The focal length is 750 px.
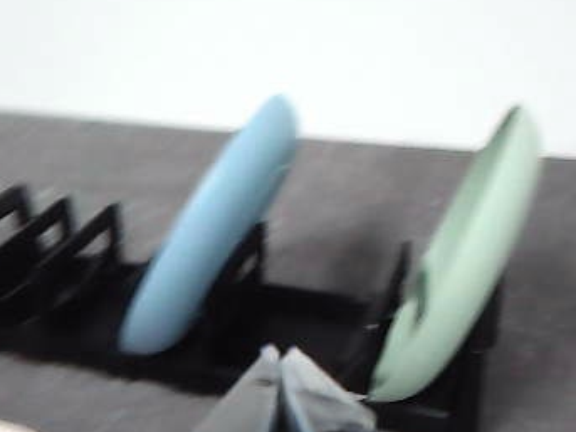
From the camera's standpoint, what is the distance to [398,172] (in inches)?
31.09

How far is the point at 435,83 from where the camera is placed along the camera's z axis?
2.640 feet

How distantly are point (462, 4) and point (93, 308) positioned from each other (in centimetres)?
46.2

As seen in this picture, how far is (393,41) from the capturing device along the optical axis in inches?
31.35

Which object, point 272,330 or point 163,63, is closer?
point 272,330

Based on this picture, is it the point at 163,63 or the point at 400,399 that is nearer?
the point at 400,399

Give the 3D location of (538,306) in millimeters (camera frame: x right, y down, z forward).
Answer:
(189, 69, 574)

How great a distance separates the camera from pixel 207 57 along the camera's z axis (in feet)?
2.87

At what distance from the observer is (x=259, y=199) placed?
449mm

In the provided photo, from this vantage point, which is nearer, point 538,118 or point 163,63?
point 538,118

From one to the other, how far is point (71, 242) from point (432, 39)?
0.44 m

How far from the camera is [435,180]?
2.524 feet

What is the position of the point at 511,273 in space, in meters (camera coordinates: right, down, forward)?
(0.181, 0.046, 0.616)

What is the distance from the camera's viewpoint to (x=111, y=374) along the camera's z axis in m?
0.53

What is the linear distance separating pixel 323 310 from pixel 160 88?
44.8 centimetres

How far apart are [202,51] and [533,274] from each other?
0.46m

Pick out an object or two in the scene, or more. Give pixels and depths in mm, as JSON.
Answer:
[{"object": "green plate", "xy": [462, 256], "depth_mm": 382}, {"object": "rack", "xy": [36, 271], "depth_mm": 515}, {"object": "blue plate", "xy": [220, 222], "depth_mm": 419}]

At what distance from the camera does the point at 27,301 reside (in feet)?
1.89
